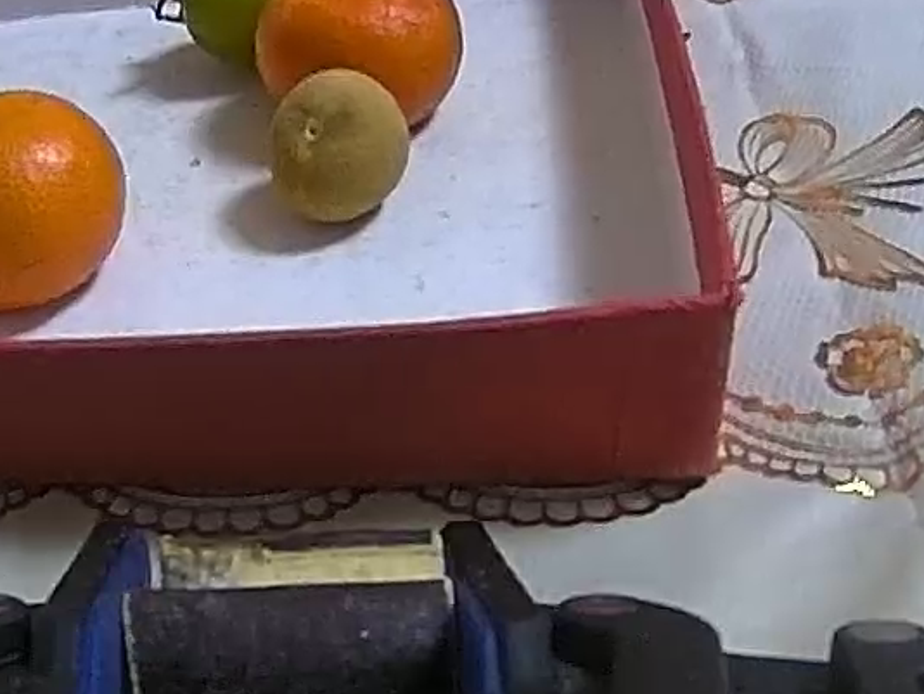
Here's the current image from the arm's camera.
In real life, the one that is shorter in length out of the small brownish fruit seen at <340, 141> and the orange seen at <12, 187> is the small brownish fruit.
Toward the red tray seen at <599, 319>, the orange seen at <12, 187> needs a camera-frame move of 8.8 cm to the right, 1.9 cm down and 5.9 cm back.
Carrying the red tray seen at <599, 319> to the small brownish fruit seen at <340, 141> means a horizontal move to the left in the frame.
